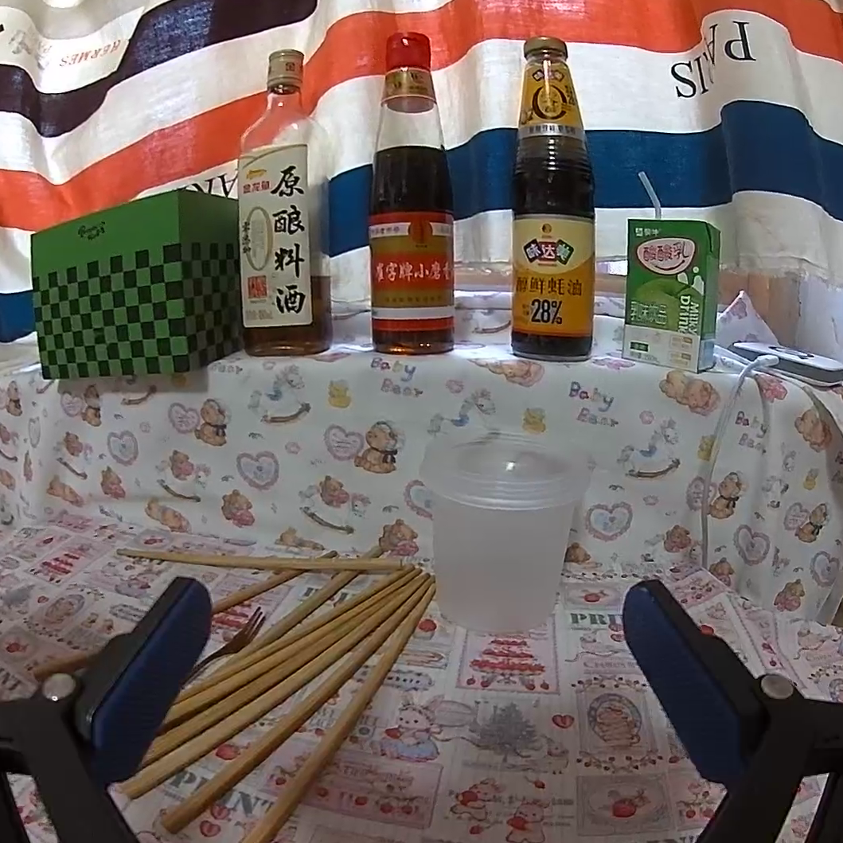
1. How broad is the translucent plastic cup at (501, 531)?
Just about 7.8 centimeters.
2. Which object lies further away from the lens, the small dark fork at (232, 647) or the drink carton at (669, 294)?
I'd go with the drink carton.
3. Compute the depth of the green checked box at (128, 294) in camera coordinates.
Approximately 30.0 centimeters.
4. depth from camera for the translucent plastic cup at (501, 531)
24.1 centimeters from the camera.
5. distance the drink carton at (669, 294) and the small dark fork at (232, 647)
That's roughly 36.6 centimeters.
